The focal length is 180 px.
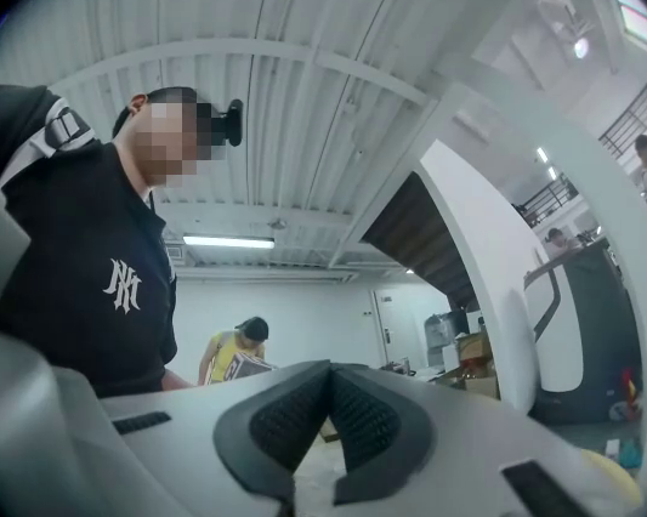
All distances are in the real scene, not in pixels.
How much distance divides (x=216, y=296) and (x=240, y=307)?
49.9 cm

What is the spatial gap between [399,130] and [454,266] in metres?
1.972

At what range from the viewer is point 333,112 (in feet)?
4.360

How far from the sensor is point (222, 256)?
3061mm

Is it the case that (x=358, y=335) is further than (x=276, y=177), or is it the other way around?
(x=358, y=335)

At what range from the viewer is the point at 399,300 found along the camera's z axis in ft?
12.783

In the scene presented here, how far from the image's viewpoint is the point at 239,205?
2106mm

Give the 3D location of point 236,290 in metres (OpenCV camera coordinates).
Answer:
(-1.606, 0.570, 3.165)

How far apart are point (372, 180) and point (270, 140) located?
3.551 feet

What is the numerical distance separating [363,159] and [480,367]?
2204 mm

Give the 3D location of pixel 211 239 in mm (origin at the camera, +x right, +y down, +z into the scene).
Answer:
(-1373, -250, 2085)

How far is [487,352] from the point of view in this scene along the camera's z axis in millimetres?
1101

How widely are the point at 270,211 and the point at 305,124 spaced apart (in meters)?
1.093

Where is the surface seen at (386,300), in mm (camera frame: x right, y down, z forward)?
(1383, 905, 3819)

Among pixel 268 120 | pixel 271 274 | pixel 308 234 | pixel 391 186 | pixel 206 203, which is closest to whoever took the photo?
pixel 268 120

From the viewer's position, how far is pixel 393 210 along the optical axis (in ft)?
7.345

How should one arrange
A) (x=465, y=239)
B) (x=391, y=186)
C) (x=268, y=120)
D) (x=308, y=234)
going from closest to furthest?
(x=465, y=239)
(x=268, y=120)
(x=391, y=186)
(x=308, y=234)

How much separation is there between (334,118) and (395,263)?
284.3 centimetres

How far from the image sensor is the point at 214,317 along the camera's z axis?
9.297ft

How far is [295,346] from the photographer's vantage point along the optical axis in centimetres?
292.9

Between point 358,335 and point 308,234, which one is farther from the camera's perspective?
point 358,335

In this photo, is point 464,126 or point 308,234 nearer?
point 308,234

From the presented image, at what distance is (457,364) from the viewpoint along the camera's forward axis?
133.7 centimetres
